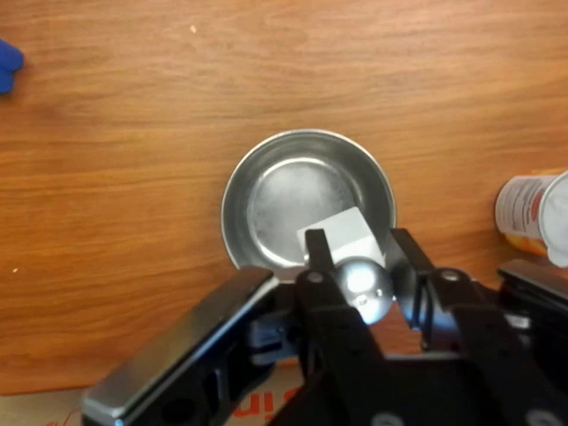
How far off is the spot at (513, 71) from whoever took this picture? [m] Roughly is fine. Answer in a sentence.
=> The camera is separated from the spot at (513, 71) by 0.34 meters.
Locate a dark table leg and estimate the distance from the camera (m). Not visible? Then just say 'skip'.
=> skip
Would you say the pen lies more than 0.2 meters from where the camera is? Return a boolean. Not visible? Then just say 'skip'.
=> skip
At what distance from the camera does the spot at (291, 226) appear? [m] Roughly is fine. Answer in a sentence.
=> The spot at (291, 226) has a depth from the camera of 0.34 meters.
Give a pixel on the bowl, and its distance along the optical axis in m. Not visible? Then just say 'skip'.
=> (290, 192), 0.33 meters
